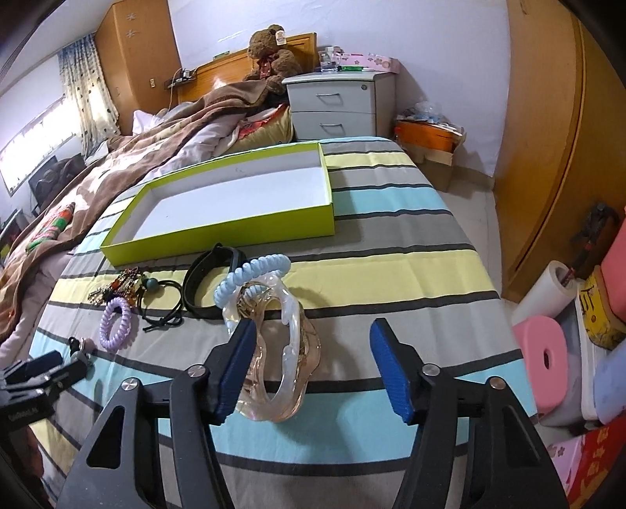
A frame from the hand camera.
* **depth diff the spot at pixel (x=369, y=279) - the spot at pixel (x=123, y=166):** -62.2 cm
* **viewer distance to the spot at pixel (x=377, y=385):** 12.5 cm
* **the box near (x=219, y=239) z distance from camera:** 20.8 cm
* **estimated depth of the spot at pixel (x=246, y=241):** 21.3 cm
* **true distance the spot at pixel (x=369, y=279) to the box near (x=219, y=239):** 13.6 cm
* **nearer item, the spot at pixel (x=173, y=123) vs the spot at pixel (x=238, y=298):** The spot at pixel (x=238, y=298)
